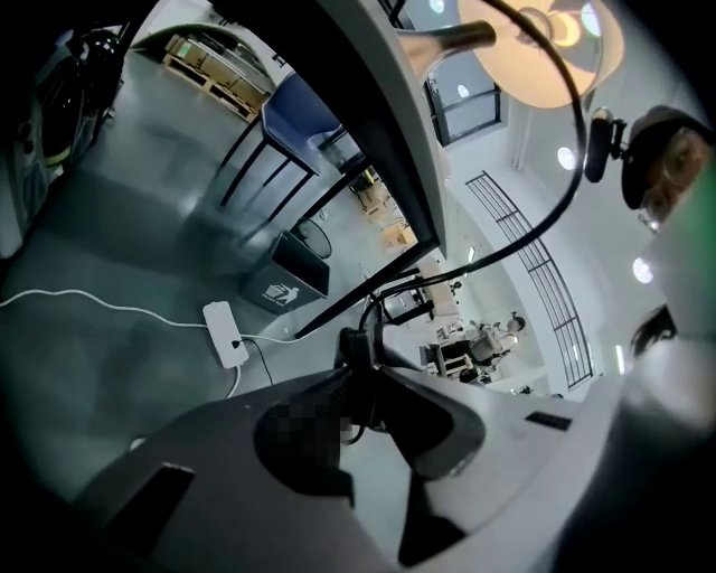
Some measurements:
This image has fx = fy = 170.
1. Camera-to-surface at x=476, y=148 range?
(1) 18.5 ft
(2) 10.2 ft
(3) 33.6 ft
(2)
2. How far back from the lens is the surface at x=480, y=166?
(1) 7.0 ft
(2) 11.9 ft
(2)
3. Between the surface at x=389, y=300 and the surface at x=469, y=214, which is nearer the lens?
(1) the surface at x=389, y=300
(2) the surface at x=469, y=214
(1)
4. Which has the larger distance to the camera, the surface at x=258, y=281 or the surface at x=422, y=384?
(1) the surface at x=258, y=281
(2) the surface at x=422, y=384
(1)
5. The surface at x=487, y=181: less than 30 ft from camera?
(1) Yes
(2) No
(1)
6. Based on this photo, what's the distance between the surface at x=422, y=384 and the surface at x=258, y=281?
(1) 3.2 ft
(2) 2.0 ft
(2)
